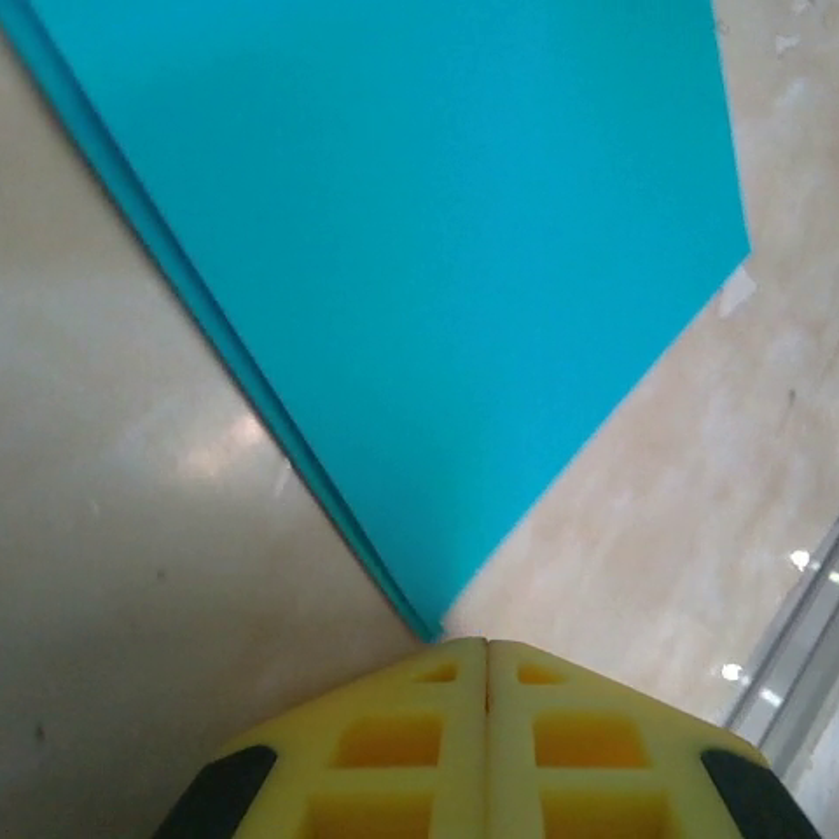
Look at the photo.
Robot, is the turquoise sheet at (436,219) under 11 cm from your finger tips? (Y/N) Y
